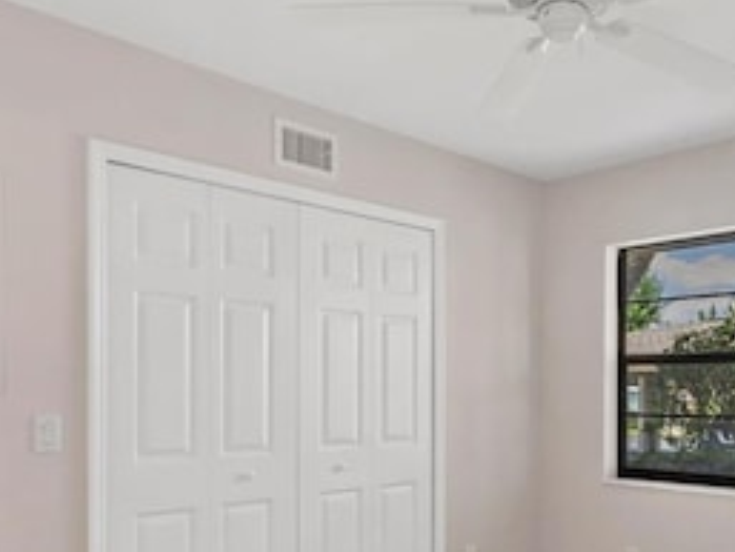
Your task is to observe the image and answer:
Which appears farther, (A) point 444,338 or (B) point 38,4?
(A) point 444,338

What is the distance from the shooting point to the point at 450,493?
3971 mm

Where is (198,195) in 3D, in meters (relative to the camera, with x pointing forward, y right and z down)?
(3.36, -0.64, -0.29)

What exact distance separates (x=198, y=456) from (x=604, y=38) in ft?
7.36

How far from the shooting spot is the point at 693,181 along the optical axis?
3823 millimetres

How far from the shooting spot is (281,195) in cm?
357

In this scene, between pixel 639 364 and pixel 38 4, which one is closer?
pixel 38 4

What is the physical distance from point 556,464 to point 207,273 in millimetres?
2355

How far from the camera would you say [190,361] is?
3236 millimetres

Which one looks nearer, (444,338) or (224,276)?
(224,276)

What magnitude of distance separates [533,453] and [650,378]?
2.89 feet

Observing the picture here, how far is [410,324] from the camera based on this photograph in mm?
3971

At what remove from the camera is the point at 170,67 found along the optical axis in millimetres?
3359

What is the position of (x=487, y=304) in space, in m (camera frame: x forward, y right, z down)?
(4.31, 0.73, 0.18)

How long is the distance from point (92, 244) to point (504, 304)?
7.44 ft

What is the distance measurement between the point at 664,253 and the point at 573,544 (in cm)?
184

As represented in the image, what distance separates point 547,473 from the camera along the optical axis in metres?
4.36

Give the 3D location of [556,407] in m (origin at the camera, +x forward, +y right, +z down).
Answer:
(4.37, 1.18, 0.82)

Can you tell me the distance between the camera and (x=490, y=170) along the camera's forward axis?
442 centimetres

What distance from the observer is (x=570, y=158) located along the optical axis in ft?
13.7

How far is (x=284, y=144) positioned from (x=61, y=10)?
0.93 meters
